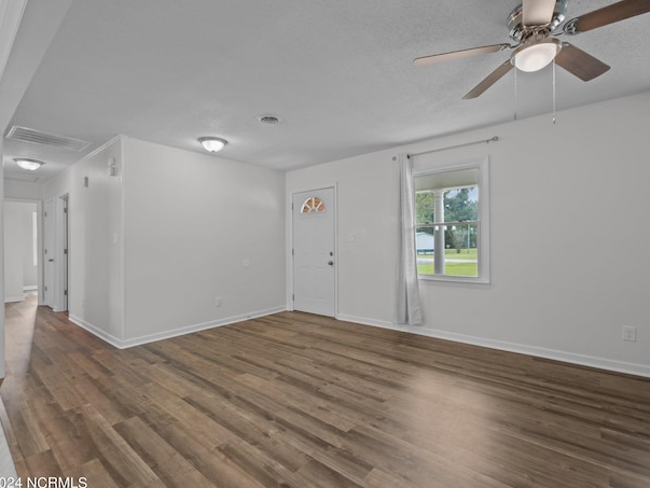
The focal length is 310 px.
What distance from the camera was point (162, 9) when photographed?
5.94 feet

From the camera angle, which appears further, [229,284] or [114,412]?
[229,284]

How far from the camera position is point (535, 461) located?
1.79 metres

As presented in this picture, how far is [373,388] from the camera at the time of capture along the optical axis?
2.71 m

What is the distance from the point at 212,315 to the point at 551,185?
472cm

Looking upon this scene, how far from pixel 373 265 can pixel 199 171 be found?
2978 mm

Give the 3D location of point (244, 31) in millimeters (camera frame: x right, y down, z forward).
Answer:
(-525, -1372, 2027)

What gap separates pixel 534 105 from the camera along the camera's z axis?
3.20m

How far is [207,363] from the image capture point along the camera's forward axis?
3.29m

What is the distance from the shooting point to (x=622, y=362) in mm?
3038

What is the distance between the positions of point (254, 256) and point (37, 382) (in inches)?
124

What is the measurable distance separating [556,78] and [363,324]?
3.69 metres

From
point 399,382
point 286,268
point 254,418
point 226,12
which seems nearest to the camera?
point 226,12

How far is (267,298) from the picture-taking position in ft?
18.4

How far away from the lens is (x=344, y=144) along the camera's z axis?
174 inches

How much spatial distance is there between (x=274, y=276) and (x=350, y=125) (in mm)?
3134

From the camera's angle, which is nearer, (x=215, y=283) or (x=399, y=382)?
(x=399, y=382)

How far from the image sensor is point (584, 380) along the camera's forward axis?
9.33 feet

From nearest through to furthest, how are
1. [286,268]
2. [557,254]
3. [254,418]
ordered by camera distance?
[254,418], [557,254], [286,268]

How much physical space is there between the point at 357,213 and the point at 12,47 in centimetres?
401

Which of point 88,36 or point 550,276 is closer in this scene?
point 88,36

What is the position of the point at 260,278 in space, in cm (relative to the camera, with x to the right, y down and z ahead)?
(-115, 62, 550)

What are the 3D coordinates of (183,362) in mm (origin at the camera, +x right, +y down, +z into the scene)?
(-1521, 1277, 3317)
